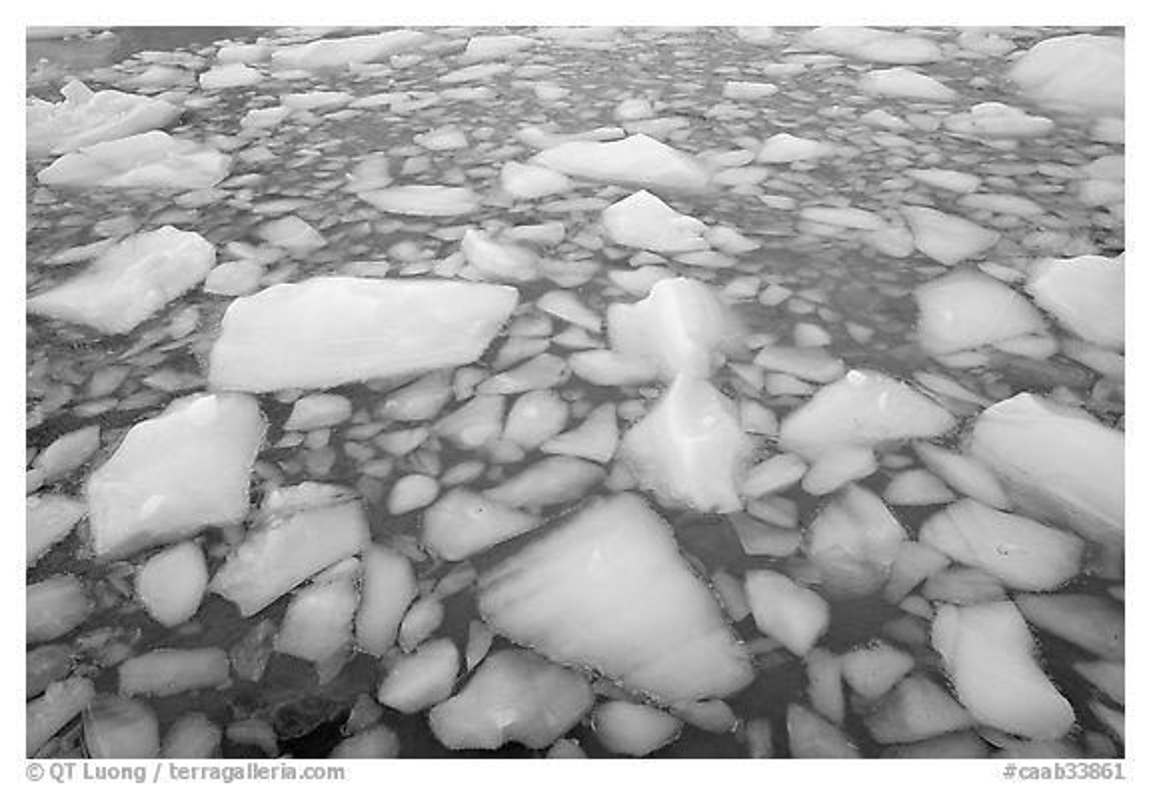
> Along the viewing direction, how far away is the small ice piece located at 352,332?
4.15 metres
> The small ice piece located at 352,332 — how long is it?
1.10 metres
